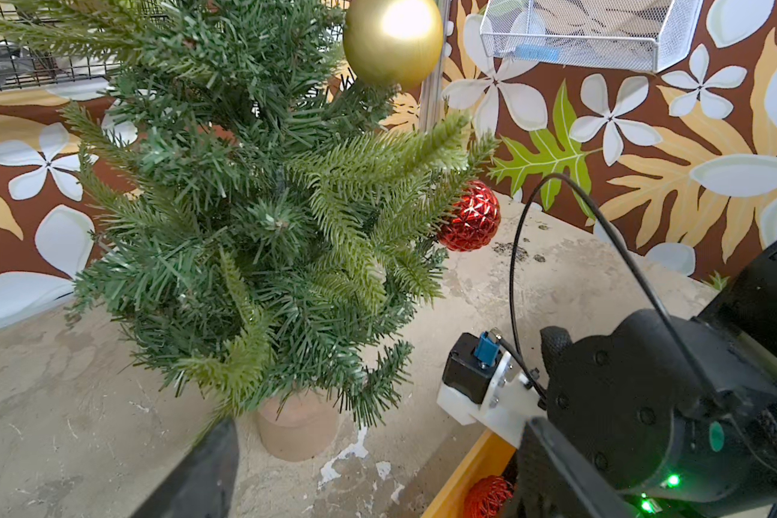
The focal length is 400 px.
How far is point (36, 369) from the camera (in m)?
0.43
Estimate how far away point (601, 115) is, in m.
0.70
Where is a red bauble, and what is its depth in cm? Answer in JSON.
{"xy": [470, 229], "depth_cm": 30.1}
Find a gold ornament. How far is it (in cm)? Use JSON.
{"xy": [394, 27], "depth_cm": 21.2}
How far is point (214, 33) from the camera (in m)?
0.19
